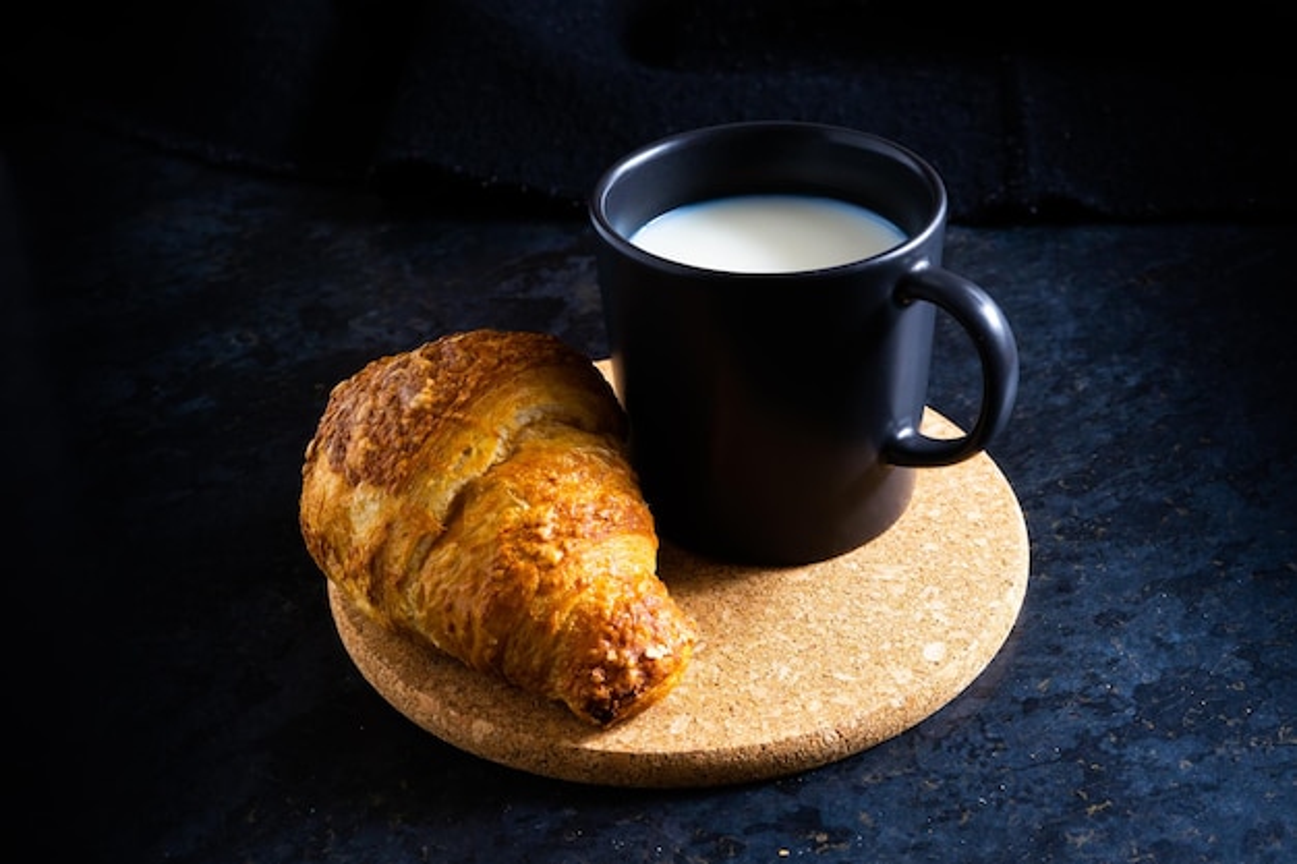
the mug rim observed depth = 66.9 centimeters
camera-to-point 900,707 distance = 61.0 centimeters
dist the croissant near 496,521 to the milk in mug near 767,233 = 11.4 centimeters
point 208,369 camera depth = 80.9 centimeters
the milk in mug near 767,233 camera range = 66.0 centimeters
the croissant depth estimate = 60.6 centimeters
